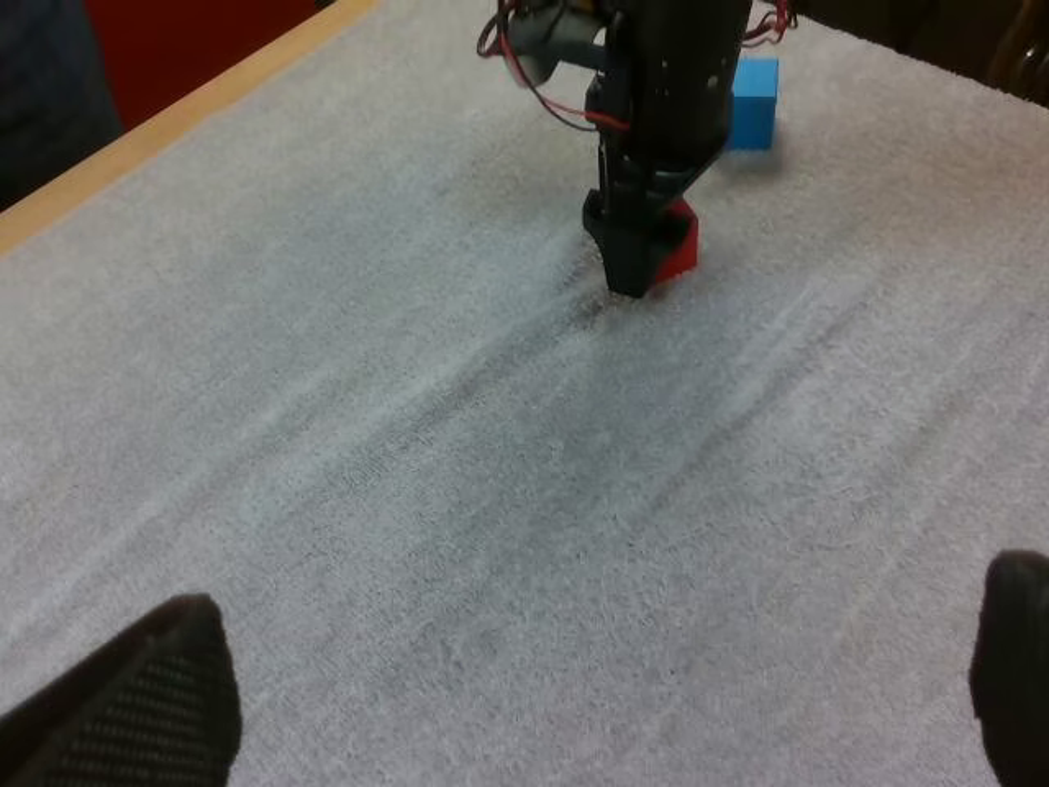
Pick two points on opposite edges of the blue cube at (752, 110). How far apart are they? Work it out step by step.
Actual size ≈ 5.6 cm
Edge pixels: (749, 152), (758, 57)
Apparent size = √((758 - 749)² + (152 - 57)²) = 95 px
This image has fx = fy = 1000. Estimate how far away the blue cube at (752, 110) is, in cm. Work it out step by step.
Distance = focal length · actual size / apparent size = 1000 · 5.6 / 95 = 58.9 cm
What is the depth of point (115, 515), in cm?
50.5
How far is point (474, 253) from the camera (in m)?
0.599
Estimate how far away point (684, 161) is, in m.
0.479
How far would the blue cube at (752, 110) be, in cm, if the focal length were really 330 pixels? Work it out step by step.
Distance = focal length · actual size / apparent size = 330 · 5.6 / 95 = 19.5 cm
